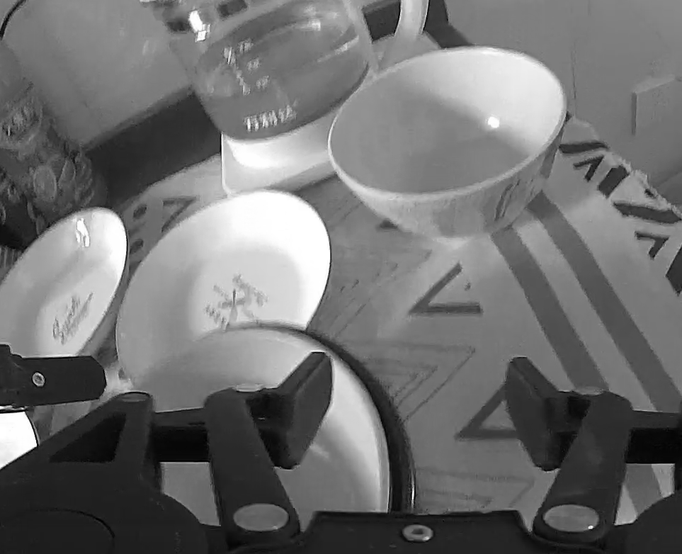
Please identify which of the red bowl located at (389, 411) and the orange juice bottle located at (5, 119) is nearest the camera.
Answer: red bowl
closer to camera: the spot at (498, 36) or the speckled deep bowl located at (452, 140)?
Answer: speckled deep bowl located at (452, 140)
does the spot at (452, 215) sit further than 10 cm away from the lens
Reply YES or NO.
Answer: YES
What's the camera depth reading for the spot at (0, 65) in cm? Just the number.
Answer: 41.2
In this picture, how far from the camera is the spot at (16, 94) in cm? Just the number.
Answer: 43.6
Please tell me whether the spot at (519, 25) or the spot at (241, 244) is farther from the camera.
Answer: spot at (519, 25)
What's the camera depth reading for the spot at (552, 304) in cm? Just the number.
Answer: 29.1
